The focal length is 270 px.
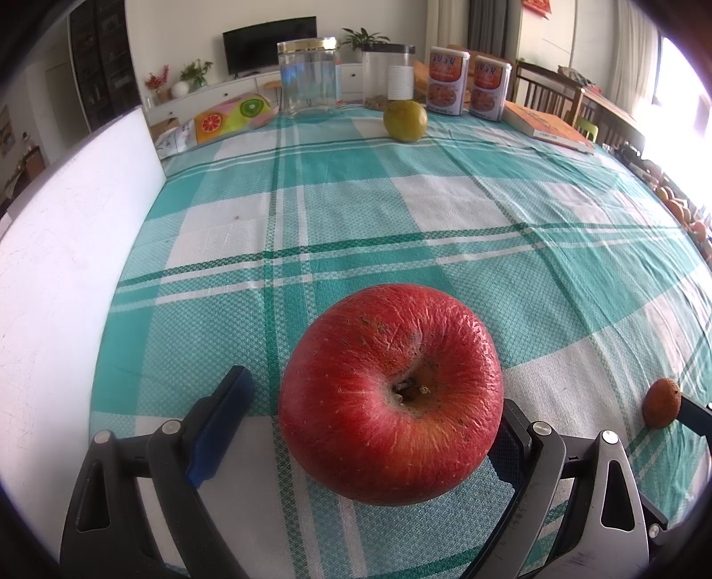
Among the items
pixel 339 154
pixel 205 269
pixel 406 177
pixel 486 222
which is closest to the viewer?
pixel 205 269

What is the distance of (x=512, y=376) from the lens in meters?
0.112

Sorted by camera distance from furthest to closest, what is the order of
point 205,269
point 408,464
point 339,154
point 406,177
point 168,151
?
point 168,151 → point 339,154 → point 406,177 → point 205,269 → point 408,464

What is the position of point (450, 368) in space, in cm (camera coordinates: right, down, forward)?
(2.5, 1.9, 6.5)

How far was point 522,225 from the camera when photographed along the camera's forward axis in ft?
0.590

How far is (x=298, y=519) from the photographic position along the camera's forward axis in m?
0.078

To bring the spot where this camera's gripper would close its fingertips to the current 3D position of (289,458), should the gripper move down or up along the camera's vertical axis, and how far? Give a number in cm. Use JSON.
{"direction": "down", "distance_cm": 3.0}

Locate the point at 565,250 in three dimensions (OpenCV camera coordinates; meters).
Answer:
(0.166, -0.034, 0.165)

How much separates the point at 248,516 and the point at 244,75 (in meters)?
2.936

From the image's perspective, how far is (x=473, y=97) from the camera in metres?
0.356

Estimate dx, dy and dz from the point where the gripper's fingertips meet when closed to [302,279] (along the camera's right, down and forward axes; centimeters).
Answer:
(-2.7, -4.3, 1.9)

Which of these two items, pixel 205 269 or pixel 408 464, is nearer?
pixel 408 464

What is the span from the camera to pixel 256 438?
98 mm

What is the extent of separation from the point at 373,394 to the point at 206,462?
0.058 meters

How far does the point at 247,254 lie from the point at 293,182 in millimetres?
88

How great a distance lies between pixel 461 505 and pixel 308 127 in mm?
390

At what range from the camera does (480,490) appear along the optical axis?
0.082 meters

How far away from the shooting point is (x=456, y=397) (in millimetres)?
62

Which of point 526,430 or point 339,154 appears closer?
point 526,430

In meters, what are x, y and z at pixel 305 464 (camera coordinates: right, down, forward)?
(-0.012, 0.043, 0.059)

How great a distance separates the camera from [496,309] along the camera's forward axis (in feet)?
0.442

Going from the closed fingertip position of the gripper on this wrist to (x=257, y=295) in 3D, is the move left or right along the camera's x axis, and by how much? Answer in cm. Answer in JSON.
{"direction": "left", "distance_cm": 5.1}

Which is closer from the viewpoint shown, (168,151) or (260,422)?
(260,422)

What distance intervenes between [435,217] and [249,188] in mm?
156

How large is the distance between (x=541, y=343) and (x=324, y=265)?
130mm

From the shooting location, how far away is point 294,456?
0.062 meters

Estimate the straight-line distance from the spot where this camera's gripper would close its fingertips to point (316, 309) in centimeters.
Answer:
3.4
